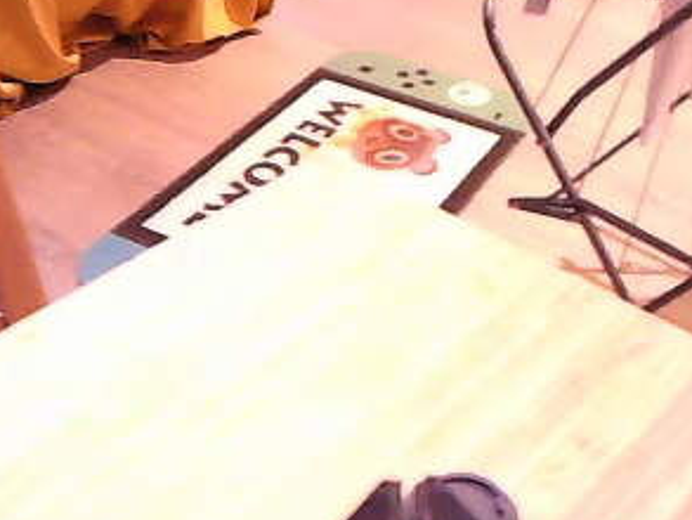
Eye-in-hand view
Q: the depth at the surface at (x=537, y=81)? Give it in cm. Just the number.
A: 205.5
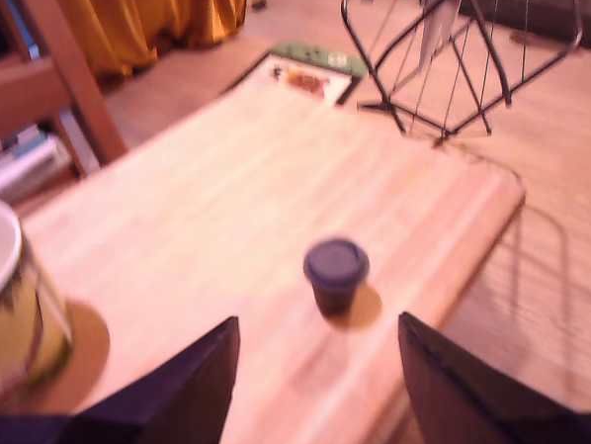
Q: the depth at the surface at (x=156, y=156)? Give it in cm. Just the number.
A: 36.2
